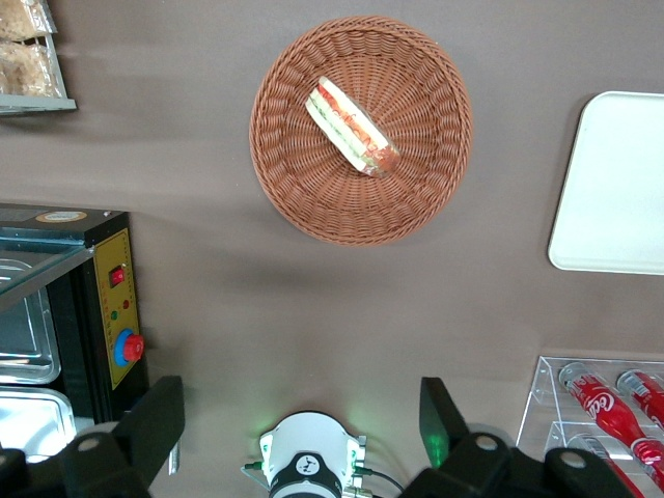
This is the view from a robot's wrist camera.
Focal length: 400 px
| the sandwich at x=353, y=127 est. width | 0.05 metres. |
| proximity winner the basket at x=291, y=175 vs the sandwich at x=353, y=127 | The sandwich. |
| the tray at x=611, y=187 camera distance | 0.60 metres. |
